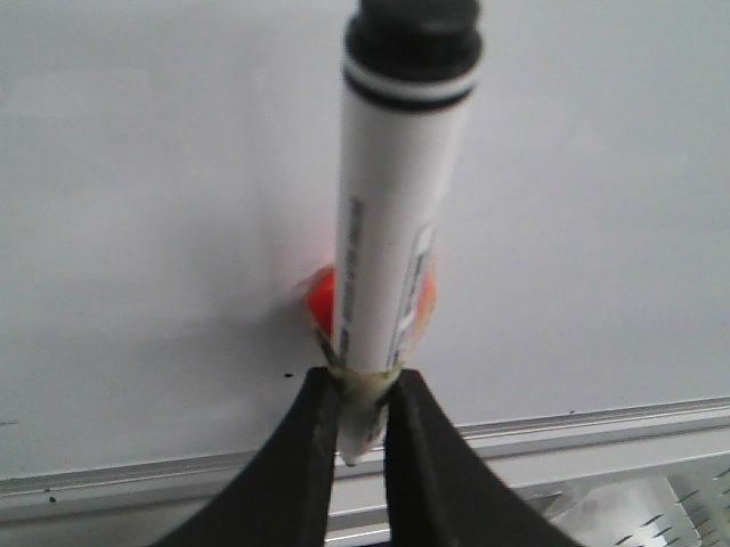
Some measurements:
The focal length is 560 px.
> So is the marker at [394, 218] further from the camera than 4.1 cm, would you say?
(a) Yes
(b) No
(a)
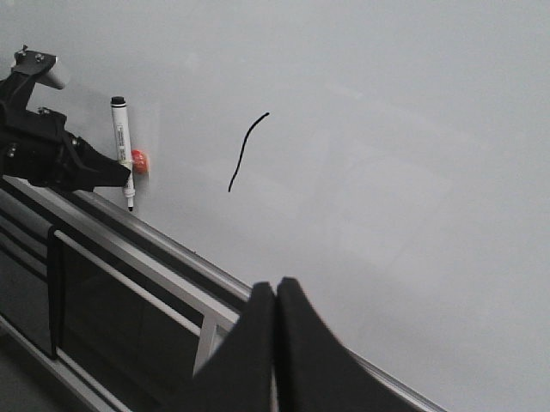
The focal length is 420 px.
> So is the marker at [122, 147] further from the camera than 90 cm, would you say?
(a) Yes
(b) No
(b)
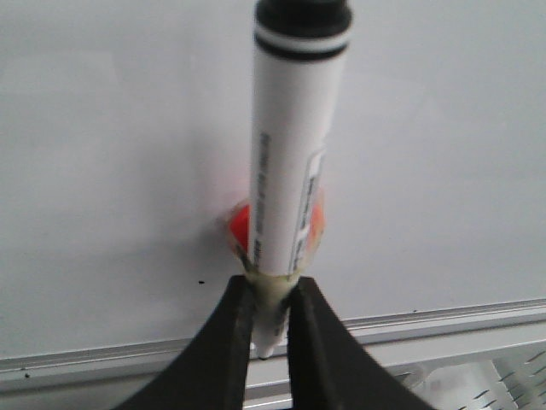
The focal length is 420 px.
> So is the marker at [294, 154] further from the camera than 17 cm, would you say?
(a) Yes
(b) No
(b)
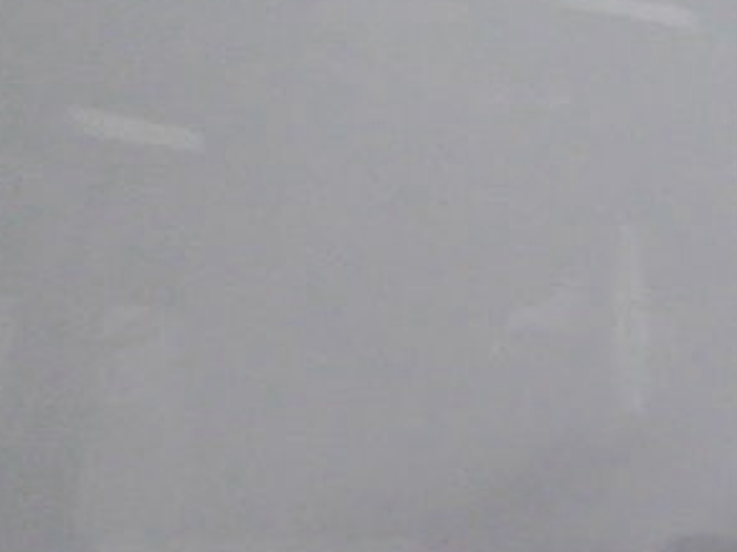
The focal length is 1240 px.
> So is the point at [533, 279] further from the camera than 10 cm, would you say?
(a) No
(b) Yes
(b)
